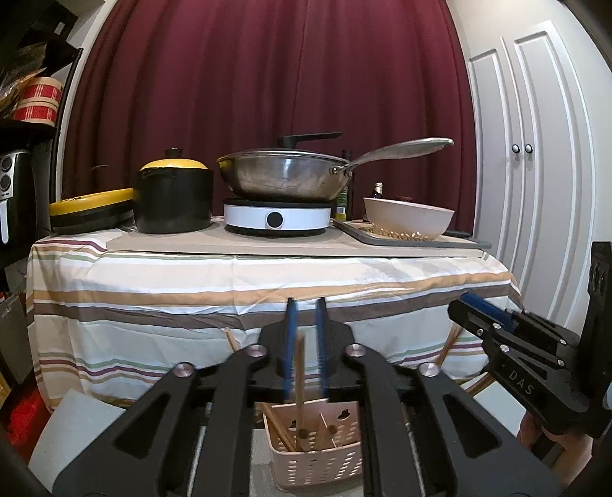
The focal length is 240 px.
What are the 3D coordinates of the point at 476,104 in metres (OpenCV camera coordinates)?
(0.819, -0.683, 0.752)

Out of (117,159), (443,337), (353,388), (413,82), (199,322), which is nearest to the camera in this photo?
(353,388)

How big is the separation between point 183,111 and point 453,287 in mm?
1010

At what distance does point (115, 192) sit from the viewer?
0.436m

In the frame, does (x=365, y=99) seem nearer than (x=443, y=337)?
No

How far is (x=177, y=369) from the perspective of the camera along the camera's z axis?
0.062 metres

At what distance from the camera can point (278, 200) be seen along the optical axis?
448mm

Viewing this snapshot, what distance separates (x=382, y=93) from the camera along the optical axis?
78.2cm

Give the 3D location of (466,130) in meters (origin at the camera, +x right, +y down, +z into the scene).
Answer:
(0.654, -0.473, 0.704)

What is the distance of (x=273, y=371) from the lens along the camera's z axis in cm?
7.0

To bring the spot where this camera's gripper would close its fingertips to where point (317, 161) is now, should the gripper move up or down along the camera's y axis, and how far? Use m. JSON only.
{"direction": "up", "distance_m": 0.190}

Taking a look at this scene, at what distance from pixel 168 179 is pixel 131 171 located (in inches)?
18.99

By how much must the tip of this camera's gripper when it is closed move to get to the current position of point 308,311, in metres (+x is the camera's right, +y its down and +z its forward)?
(0.004, 0.063, 0.219)

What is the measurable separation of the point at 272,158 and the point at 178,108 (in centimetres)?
62.5

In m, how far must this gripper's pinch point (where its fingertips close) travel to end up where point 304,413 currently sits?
0.160

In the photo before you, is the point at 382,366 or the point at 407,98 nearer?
the point at 382,366

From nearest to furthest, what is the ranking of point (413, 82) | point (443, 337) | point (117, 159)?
point (443, 337), point (117, 159), point (413, 82)

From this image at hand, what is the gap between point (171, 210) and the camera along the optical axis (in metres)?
0.457

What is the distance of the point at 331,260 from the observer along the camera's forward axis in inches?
16.37

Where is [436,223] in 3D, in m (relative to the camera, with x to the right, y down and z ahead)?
(0.279, -0.049, 0.448)

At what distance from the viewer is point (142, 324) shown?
0.316m

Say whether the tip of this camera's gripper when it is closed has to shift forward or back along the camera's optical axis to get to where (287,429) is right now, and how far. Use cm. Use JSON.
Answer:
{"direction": "forward", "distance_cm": 6.9}

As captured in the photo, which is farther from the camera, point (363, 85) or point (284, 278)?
point (363, 85)

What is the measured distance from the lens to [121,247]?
36.2 centimetres

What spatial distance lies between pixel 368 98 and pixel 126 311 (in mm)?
1015

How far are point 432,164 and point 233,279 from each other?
906mm

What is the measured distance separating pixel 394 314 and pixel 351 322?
0.262 feet
